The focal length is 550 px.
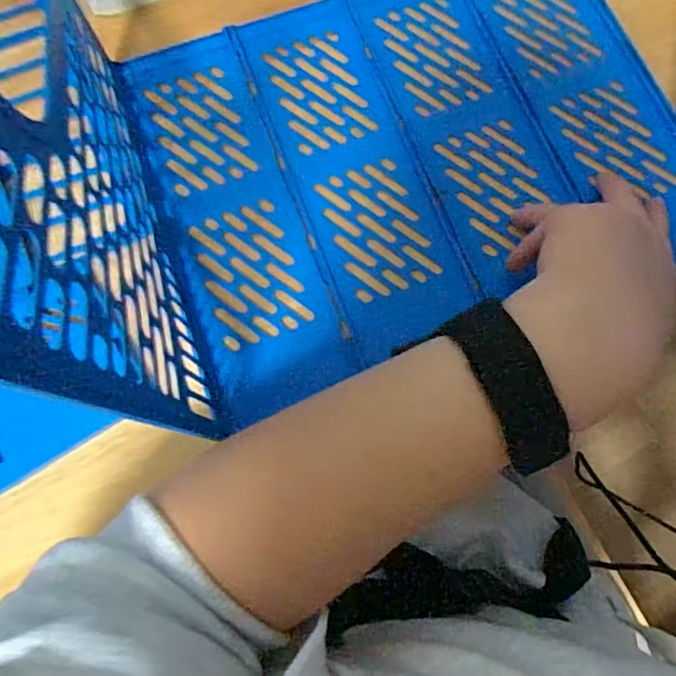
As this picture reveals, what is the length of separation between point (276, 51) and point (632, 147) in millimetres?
236

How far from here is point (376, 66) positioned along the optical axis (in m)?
0.356

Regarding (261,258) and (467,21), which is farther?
(467,21)

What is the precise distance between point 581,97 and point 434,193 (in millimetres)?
119

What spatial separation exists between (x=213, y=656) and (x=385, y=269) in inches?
8.39

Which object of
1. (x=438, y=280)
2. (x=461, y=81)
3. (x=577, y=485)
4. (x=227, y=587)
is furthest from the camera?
(x=577, y=485)

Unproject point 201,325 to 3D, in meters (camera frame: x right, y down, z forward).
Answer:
(-0.077, -0.008, 0.319)

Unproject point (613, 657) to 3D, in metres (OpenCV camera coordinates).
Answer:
(0.107, 0.124, 0.207)

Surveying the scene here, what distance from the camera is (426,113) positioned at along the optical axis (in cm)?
34.6

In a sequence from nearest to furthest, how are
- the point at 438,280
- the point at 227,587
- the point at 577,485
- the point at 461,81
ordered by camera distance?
1. the point at 227,587
2. the point at 438,280
3. the point at 461,81
4. the point at 577,485

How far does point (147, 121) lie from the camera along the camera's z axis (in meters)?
0.355

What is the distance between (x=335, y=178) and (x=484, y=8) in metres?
0.162

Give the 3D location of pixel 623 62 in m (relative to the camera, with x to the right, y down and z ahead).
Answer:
(0.186, -0.179, 0.342)

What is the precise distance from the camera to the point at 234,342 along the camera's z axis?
0.316 m

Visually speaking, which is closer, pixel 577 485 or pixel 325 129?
pixel 325 129

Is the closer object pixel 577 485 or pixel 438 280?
pixel 438 280

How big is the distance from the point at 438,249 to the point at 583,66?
16.1 centimetres

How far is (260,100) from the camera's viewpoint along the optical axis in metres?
0.354

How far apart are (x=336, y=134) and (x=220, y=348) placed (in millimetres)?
152

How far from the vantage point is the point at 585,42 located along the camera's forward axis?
0.349 meters

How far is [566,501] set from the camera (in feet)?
1.882

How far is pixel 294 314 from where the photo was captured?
1.044ft

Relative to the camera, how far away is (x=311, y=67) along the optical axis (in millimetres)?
360
